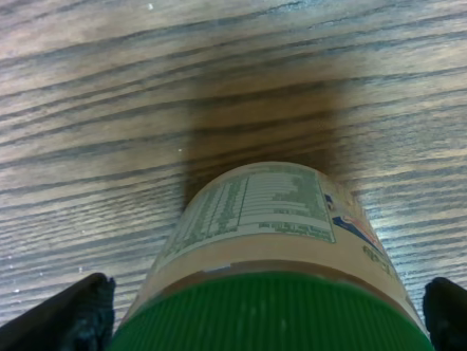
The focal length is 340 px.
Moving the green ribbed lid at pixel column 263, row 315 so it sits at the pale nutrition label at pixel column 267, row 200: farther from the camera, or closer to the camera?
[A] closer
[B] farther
B
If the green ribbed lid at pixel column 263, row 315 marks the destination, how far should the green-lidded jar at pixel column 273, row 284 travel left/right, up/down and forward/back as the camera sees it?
0.001 m left; 0.003 m down; 0.005 m back
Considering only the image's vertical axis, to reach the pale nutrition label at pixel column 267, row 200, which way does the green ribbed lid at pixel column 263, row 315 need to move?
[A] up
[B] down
A
